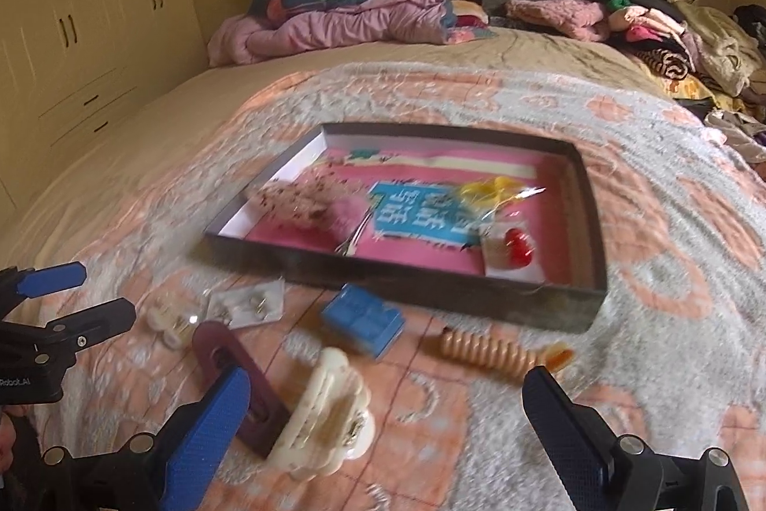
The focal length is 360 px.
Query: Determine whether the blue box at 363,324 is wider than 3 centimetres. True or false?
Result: True.
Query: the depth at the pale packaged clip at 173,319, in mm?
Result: 251 millimetres.
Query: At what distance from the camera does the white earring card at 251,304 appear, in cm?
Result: 23.9 centimetres.
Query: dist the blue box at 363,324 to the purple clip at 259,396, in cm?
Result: 7.6 centimetres.
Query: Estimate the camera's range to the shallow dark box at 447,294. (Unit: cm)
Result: 21.9 centimetres.
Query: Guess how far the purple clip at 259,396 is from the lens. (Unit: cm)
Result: 19.1 centimetres.
